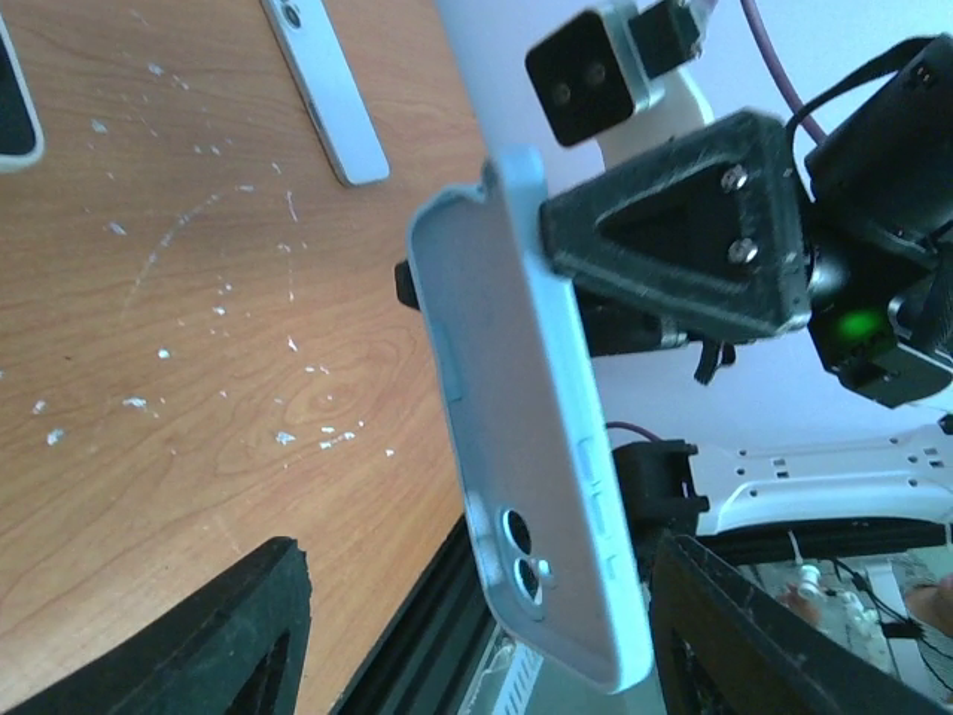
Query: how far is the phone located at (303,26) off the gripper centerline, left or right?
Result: 12 cm left.
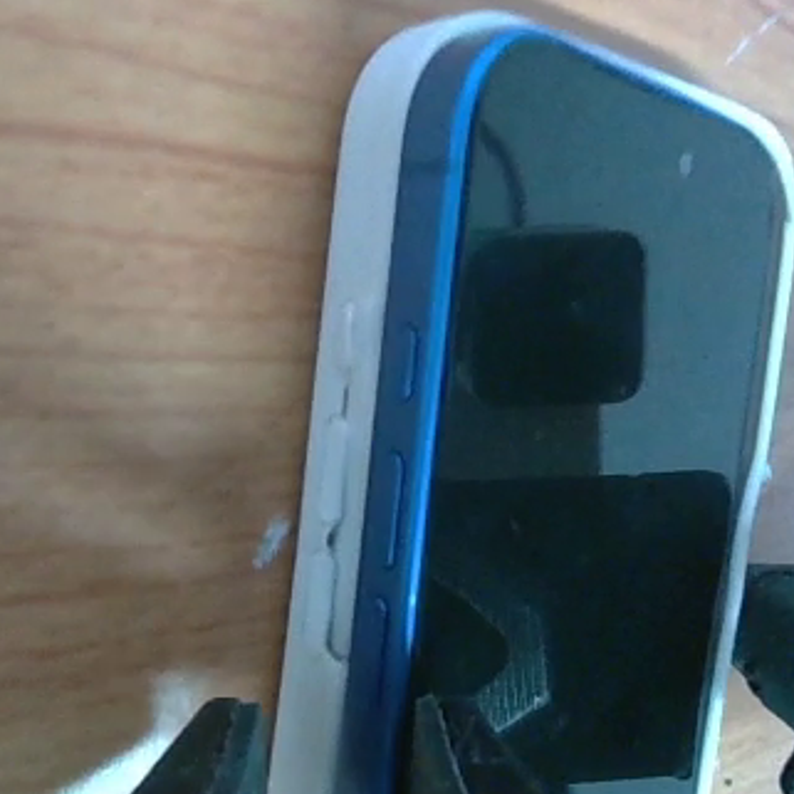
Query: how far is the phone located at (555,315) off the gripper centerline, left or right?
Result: 2 cm right.
